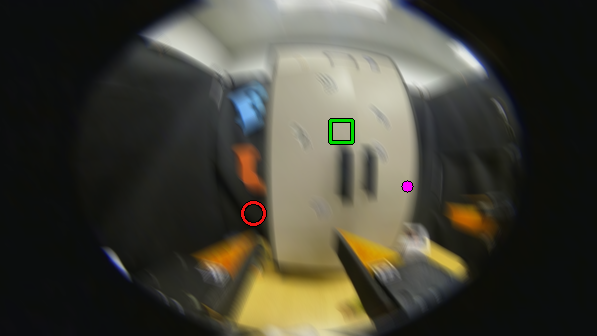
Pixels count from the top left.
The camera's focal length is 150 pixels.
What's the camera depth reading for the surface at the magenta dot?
Approximately 37.4 cm
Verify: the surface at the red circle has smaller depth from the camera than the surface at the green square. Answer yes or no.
No
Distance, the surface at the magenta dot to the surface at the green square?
Approximately 28.7 cm
